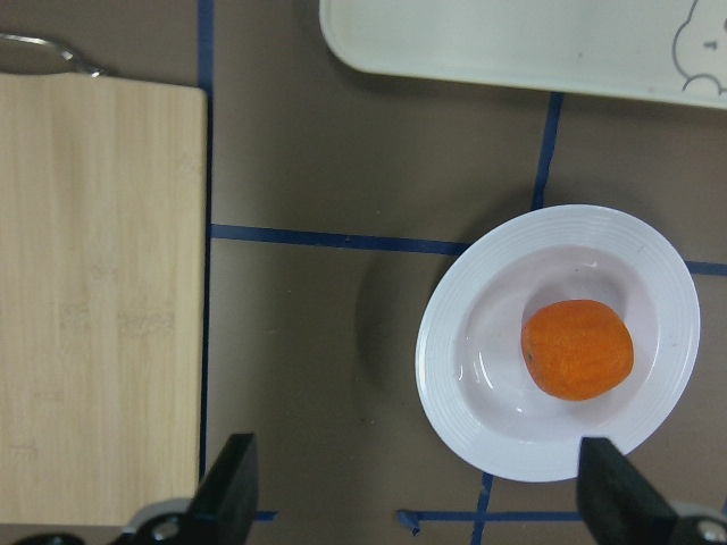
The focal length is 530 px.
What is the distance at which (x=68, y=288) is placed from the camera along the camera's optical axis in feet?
1.180

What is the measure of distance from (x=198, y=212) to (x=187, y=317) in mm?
76

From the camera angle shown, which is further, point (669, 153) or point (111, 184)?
point (669, 153)

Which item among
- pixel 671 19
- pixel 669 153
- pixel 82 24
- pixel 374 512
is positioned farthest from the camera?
pixel 374 512

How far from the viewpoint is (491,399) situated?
0.416m

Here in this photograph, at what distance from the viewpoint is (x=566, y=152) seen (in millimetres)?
384

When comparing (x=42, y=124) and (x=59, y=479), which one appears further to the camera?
(x=59, y=479)

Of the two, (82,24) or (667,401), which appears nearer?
(82,24)

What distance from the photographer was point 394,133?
0.367 m

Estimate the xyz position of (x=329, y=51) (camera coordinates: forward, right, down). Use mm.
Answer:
(348, -24, -147)

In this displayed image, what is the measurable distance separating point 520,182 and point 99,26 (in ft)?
0.982

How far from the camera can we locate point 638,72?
0.372 m

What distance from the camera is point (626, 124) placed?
383 millimetres

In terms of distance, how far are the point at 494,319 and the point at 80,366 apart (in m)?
0.305

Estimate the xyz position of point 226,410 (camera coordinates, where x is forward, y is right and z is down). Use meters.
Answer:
(0.407, -0.108, 0.105)

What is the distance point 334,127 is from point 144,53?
0.129m

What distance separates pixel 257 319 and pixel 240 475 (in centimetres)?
26.7

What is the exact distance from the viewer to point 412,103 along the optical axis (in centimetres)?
36.2

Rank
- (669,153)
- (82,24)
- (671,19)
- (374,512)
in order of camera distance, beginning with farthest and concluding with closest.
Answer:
(374,512) → (669,153) → (671,19) → (82,24)

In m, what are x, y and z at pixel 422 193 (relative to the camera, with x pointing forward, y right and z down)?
(0.380, 0.040, -0.059)

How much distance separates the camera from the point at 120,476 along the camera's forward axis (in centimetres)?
40.2

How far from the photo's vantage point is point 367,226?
1.254ft

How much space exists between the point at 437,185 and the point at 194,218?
17.1cm
